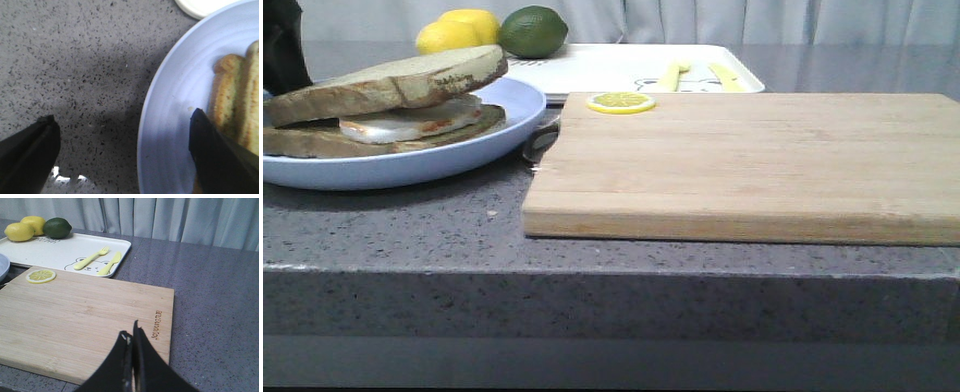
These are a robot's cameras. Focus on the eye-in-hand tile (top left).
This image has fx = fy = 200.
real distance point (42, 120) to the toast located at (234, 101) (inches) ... 4.7
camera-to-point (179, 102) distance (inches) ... 5.9
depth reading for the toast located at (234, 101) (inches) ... 5.3
